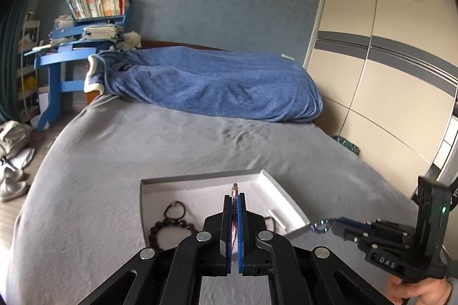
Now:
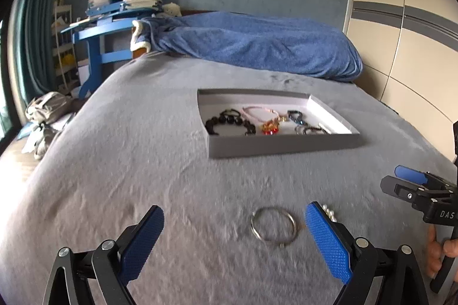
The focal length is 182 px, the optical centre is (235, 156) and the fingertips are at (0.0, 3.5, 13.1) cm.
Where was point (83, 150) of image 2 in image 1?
[45, 256]
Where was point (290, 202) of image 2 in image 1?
out of view
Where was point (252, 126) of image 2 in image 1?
[196, 232]
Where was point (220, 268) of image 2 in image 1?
out of view
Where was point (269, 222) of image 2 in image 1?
out of view
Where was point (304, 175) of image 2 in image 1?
[246, 285]
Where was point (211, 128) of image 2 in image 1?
[155, 237]
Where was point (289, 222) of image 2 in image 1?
out of view
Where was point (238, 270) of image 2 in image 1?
out of view
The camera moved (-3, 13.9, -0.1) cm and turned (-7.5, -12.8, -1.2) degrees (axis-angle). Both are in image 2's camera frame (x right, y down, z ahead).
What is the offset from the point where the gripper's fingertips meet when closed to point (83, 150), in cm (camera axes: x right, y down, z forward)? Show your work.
Match in image 1: (45, 256)
Lens distortion: too large to triangulate
Depth by eye ≈ 20.6 cm
Right of the camera ≈ -23.3 cm
Down from the camera ≈ -0.9 cm
From the fingertips = (right, down, depth) − fingertips = (-23.3, -0.9, 20.6) − (0.0, 3.5, 13.1) = (-23.3, -4.4, 7.5) cm
If I closed now, would that point be between the fingertips? no
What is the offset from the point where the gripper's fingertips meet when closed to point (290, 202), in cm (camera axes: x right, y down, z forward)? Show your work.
Match in image 1: out of view, so can't triangulate
Depth by eye ≈ 20.2 cm
Right of the camera ≈ 6.4 cm
Down from the camera ≈ 5.4 cm
From the fingertips = (right, down, depth) − fingertips = (6.4, 5.4, 20.2) − (0.0, 3.5, 13.1) = (6.4, 1.9, 7.1) cm
If I closed now, would that point be between the fingertips? no
